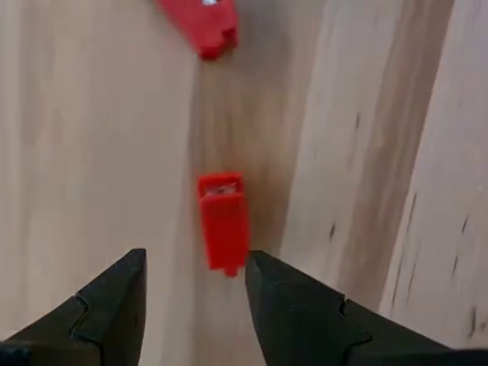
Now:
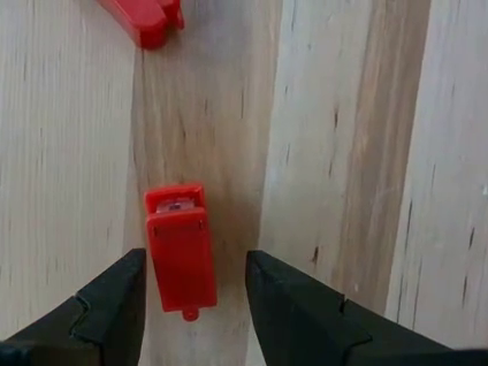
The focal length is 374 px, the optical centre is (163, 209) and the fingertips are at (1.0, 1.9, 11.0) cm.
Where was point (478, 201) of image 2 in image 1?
[473, 195]
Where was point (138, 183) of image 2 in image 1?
[193, 168]
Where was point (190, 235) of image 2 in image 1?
[231, 213]
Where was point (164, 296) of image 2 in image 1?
[210, 258]
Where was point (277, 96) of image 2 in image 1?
[310, 101]
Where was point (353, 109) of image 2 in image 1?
[373, 114]
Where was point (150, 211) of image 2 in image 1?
[201, 193]
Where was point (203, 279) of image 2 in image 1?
[242, 245]
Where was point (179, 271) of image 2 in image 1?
[222, 240]
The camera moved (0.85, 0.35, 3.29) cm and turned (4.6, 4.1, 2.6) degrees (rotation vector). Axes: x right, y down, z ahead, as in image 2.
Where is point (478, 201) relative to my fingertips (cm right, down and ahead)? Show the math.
Match in image 1: (473, 195)
Lens distortion: small
Without the rotation = (473, 195) rotated by (-4.6, -4.1, -2.6) degrees = (430, 212)
Parallax in x = 430 - 478 = -48 px
Pixels from centre = 430 - 163 = 267 px
Depth = (focal length * move right - pixels from centre * move ahead) / parallax = (374 * 0.85 - 267 * 3.29) / (-48) = (317.9 - 878.43) / (-48) = -560.53 / (-48) = 11.7 cm
Right of the camera ≈ 10.0 cm
Down from the camera ≈ -0.2 cm
From the fingertips = (right, down, depth) - fingertips = (10.0, -0.2, 11.7) - (1.0, 1.9, 11.0) = (9.0, -2.1, 0.7) cm
Between the fingers? no
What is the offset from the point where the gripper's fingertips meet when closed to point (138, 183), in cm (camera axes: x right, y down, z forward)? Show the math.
Match in image 1: (193, 168)
Lens distortion: small
Without the rotation = (193, 168) rotated by (-4.6, -4.1, -2.6) degrees = (165, 198)
Parallax in x = 165 - 138 = 27 px
Pixels from centre = 165 - 163 = 2 px
Depth = (focal length * move right - pixels from centre * move ahead) / parallax = (374 * 0.85 - 2 * 3.29) / 27 = (317.9 - 6.58) / 27 = 311.32 / 27 = 11.5 cm
Right of the camera = (x - centre x) * depth / focal length = (138 - 163) * 11.5 / 374 = -0.8 cm
Down from the camera = (y - centre y) * depth / focal length = (183 - 209) * 11.5 / 374 = -0.8 cm
From the fingertips = (right, down, depth) - fingertips = (-0.8, -0.8, 11.5) - (1.0, 1.9, 11.0) = (-1.8, -2.7, 0.5) cm
Between the fingers? no
